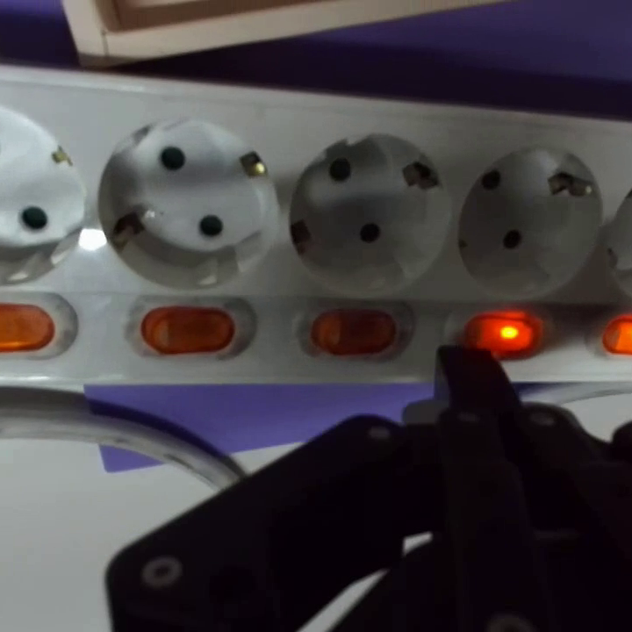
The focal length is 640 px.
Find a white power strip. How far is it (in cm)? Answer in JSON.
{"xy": [102, 198], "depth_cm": 14.3}
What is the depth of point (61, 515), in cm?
21.2
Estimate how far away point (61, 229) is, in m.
0.156
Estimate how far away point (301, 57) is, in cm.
17.3
